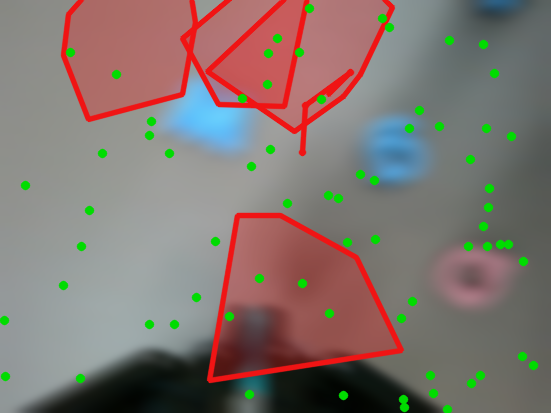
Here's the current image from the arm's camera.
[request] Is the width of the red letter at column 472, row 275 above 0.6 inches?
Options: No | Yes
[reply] Yes
